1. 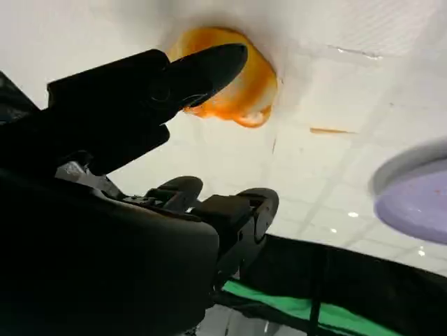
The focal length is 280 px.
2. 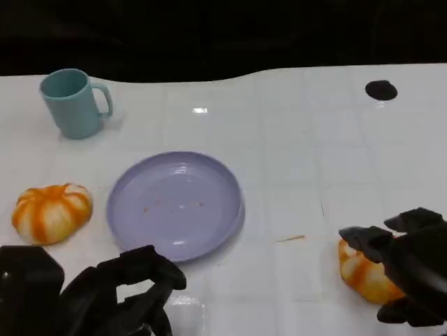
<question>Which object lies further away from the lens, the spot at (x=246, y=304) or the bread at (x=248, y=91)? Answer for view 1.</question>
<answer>That would be the spot at (x=246, y=304).</answer>
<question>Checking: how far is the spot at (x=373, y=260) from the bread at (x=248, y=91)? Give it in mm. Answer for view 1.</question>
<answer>Straight line: 816 mm.</answer>
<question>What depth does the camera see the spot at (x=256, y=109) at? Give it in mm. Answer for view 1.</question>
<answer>219 mm from the camera.</answer>
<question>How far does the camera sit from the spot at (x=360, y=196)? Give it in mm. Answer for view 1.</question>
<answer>It's about 352 mm away.</answer>
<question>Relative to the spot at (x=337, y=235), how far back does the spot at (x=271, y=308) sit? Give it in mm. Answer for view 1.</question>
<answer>The spot at (x=271, y=308) is farther by 514 mm.</answer>
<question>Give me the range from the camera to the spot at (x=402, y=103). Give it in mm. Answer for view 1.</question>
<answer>Close to 211 mm.</answer>
